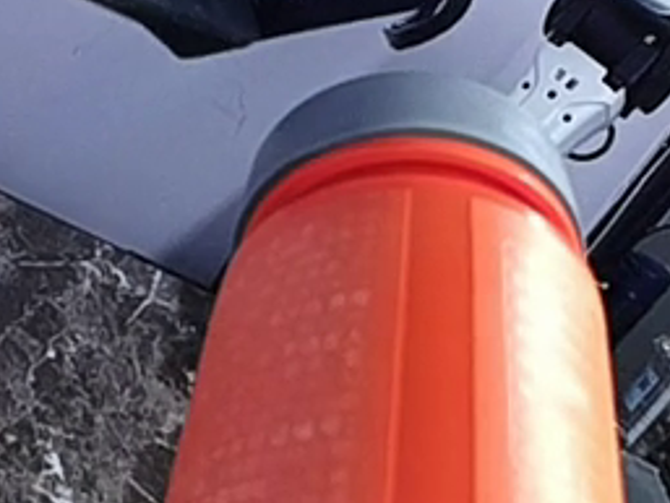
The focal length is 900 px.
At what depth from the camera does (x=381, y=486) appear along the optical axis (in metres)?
0.073

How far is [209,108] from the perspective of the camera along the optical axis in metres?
0.733

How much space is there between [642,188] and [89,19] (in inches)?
20.00

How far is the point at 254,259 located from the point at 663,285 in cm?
81.6

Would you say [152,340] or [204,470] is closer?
[204,470]

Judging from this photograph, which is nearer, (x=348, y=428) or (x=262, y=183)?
(x=348, y=428)

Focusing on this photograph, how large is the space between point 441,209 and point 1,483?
0.420 m

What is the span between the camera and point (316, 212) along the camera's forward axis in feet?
0.342

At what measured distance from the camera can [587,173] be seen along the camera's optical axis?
798 mm

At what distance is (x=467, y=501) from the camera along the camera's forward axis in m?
0.072

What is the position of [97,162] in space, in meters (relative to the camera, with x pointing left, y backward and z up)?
(0.203, -0.747, 0.077)

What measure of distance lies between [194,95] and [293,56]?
8.8 centimetres

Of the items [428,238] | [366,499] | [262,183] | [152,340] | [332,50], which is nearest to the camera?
[366,499]

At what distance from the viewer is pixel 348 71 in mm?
732

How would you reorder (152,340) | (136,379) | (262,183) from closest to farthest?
1. (262,183)
2. (136,379)
3. (152,340)

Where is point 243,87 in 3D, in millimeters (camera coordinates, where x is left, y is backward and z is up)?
(75, -729, 135)

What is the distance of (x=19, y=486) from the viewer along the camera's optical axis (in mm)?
456

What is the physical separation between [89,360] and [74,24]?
282 millimetres

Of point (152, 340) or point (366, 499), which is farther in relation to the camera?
point (152, 340)

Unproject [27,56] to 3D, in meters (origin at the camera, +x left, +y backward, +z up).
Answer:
(0.252, -0.695, 0.162)

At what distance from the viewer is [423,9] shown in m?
0.209

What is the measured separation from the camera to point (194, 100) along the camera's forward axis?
2.391ft

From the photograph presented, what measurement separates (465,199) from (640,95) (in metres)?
0.482
